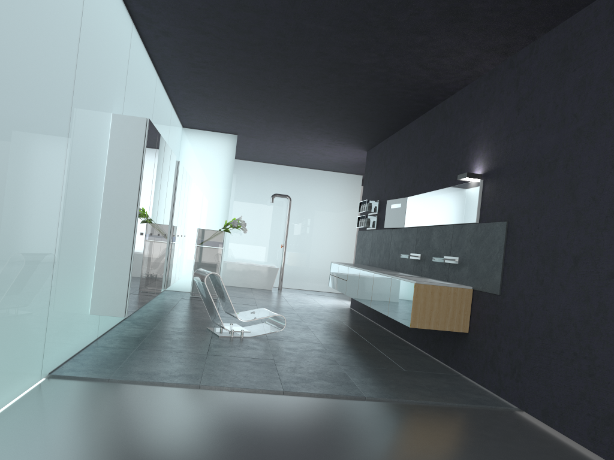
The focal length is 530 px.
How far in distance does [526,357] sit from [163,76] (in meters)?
6.63

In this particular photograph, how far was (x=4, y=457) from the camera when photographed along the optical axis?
301 cm

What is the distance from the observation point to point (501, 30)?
549 cm

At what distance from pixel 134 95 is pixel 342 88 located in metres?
3.04

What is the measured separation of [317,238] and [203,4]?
11.3 meters

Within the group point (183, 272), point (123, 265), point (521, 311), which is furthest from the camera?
point (183, 272)

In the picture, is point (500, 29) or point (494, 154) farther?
point (494, 154)

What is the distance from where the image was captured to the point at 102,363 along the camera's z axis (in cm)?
520

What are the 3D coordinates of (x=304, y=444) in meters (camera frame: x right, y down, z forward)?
(-0.01, 1.41, 3.69)

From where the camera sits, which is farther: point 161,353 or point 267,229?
point 267,229

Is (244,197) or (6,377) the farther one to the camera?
(244,197)

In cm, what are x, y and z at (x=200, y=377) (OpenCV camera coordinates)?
(-102, 130, 508)

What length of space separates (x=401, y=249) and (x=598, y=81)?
507 cm

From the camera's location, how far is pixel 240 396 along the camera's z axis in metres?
4.67

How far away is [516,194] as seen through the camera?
5668 mm

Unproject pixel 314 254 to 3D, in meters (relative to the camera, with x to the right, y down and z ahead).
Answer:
(0.23, 0.41, 16.56)

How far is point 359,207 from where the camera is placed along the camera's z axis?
11895 mm

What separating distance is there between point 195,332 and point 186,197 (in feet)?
13.8

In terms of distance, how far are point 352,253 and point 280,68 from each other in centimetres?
987

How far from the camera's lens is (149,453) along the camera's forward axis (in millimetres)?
3266

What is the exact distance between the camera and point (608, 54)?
4441 mm

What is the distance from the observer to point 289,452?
353cm

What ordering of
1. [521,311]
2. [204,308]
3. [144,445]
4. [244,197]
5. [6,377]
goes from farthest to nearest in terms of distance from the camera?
[244,197] → [204,308] → [521,311] → [6,377] → [144,445]
